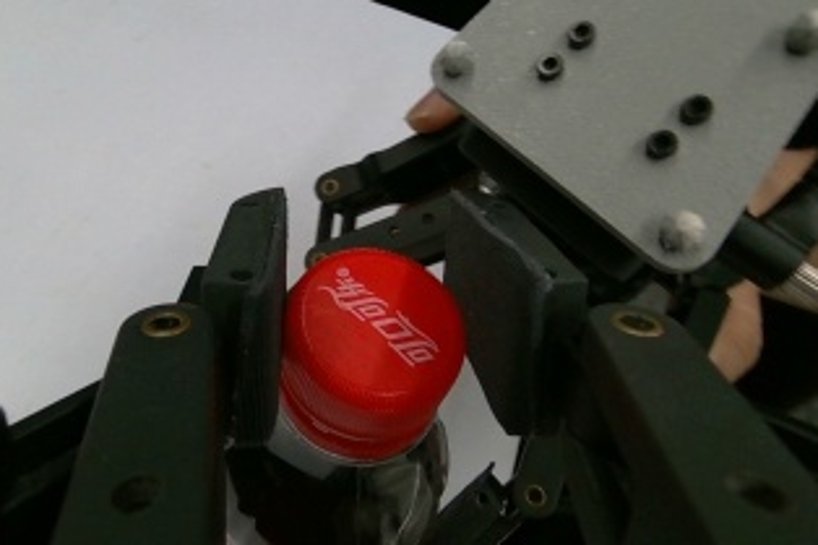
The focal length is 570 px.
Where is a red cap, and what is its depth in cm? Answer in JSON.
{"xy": [376, 340], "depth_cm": 9.1}
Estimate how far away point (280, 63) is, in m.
0.429
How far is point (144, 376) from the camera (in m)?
0.065
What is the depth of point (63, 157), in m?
0.345
